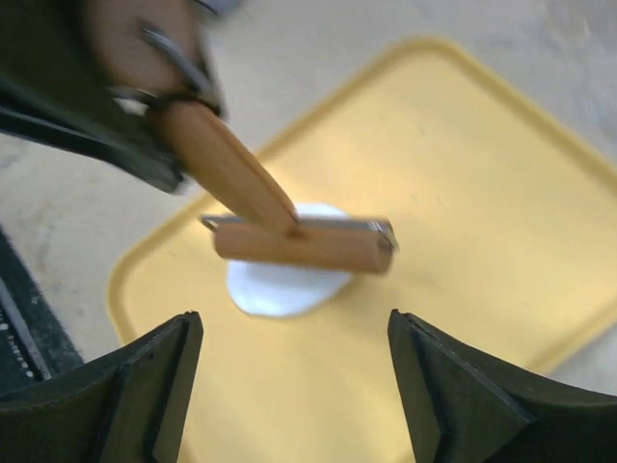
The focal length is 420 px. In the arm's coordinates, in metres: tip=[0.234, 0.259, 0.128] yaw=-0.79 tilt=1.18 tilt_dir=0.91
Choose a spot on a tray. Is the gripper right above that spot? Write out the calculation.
Tray: pixel (538, 240)
Where the gripper would land: (355, 344)
Error right in the picture ≈ 0.110 m
Error up in the picture ≈ 0.056 m
Picture right, in the arm's axes = (cos(yaw), sin(yaw)) = (cos(-0.79), sin(-0.79)) = (0.704, -0.710)
Picture up, in the arm's axes = (-sin(yaw), cos(yaw)) = (0.710, 0.704)
Move = error right × picture right + error up × picture up = 0.110 × (0.704, -0.710) + 0.056 × (0.710, 0.704) = (0.117, -0.039) m
Target = tip + move = (0.234, 0.259) + (0.117, -0.039) = (0.351, 0.220) m
Distance to move = √(0.117² + (-0.039)²) = 0.123 m
Lined up (within 0.02 m)? 0.123 ≥ 0.02, so no
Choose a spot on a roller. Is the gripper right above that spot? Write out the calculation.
Roller: pixel (331, 245)
Where the gripper would land: (355, 344)
Error right in the picture ≈ 0.001 m
Error up in the picture ≈ 0.042 m
Picture right, in the arm's axes = (cos(yaw), sin(yaw)) = (cos(-0.79), sin(-0.79)) = (0.704, -0.710)
Picture up, in the arm's axes = (-sin(yaw), cos(yaw)) = (0.710, 0.704)
Move = error right × picture right + error up × picture up = 0.001 × (0.704, -0.710) + 0.042 × (0.710, 0.704) = (0.031, 0.029) m
Target = tip + move = (0.234, 0.259) + (0.031, 0.029) = (0.265, 0.288) m
Distance to move = √(0.031² + 0.029²) = 0.042 m
Lined up (within 0.02 m)? 0.042 ≥ 0.02, so no
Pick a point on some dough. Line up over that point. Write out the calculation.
Dough: pixel (271, 289)
Where the gripper would land: (355, 344)
Error right in the picture ≈ -0.051 m
Error up in the picture ≈ 0.035 m
Picture right, in the arm's axes = (cos(yaw), sin(yaw)) = (cos(-0.79), sin(-0.79)) = (0.704, -0.710)
Picture up, in the arm's axes = (-sin(yaw), cos(yaw)) = (0.710, 0.704)
Move = error right × picture right + error up × picture up = -0.051 × (0.704, -0.710) + 0.035 × (0.710, 0.704) = (-0.011, 0.061) m
Target = tip + move = (0.234, 0.259) + (-0.011, 0.061) = (0.223, 0.320) m
Distance to move = √((-0.011)² + 0.061²) = 0.062 m
Lined up to begin with (within 0.02 m)? 0.062 ≥ 0.02, so no
